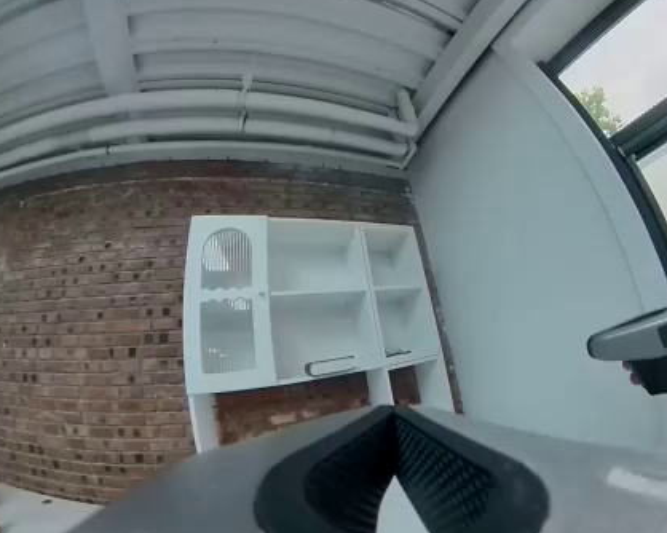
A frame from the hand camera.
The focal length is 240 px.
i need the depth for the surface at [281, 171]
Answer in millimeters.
1488
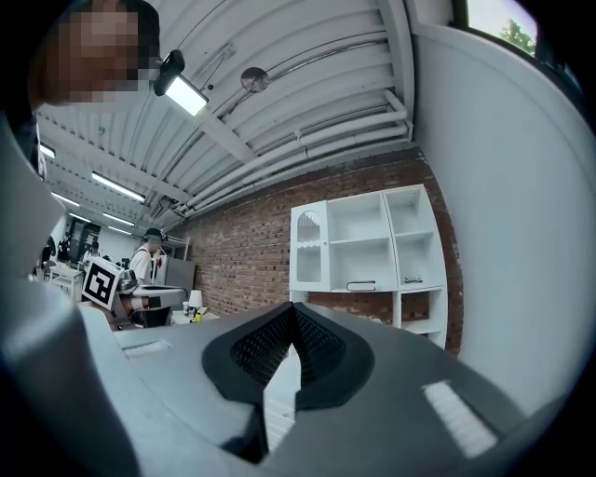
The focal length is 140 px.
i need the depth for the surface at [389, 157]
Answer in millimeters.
1155
